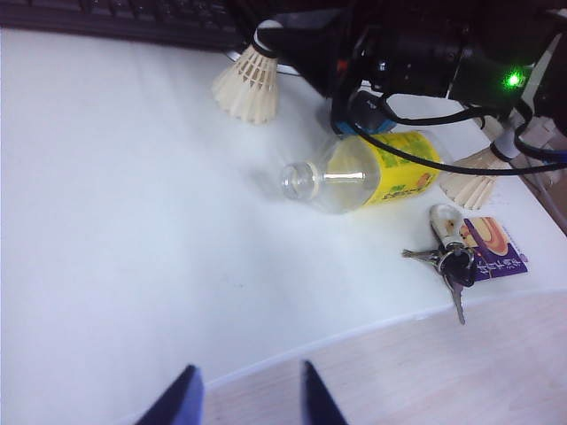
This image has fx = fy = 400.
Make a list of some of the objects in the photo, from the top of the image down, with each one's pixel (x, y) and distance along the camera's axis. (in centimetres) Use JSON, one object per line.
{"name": "black keyboard", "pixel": [202, 24], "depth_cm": 39.6}
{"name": "clear plastic bottle", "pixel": [352, 173], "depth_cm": 32.1}
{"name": "purple snack packet", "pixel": [495, 256], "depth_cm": 40.8}
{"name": "bunch of keys", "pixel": [454, 260], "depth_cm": 35.3}

